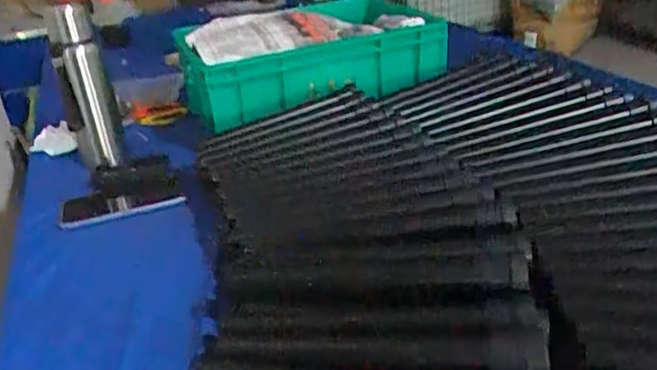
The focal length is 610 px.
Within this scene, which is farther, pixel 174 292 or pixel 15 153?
pixel 15 153

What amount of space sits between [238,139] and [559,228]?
0.446m

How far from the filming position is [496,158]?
2.193 ft

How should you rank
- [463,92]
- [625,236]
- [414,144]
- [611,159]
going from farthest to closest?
1. [463,92]
2. [414,144]
3. [611,159]
4. [625,236]

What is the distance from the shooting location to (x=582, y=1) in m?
2.401

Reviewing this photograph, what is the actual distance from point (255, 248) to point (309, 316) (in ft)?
0.580

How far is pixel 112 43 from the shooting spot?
1.391 m

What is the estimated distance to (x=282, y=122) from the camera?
31.77 inches

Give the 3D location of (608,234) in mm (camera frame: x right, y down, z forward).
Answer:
(232, 41, 510)

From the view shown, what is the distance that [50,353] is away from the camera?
33.30 inches

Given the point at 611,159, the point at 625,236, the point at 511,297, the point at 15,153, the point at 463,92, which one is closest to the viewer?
the point at 511,297

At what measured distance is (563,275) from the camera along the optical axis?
472mm

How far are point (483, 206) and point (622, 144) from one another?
0.214m

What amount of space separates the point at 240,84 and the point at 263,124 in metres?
0.064

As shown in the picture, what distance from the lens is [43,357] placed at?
0.848 metres

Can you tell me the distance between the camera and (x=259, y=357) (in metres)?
0.468

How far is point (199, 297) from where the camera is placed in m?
0.691

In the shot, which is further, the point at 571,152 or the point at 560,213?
the point at 571,152

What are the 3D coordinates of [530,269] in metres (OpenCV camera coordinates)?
(0.161, 0.068, 0.491)

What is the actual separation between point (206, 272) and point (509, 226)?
34.2 centimetres

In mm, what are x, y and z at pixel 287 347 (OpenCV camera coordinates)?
(-32, 125, 467)

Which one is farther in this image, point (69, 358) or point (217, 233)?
point (69, 358)

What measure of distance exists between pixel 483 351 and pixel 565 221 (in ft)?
0.622
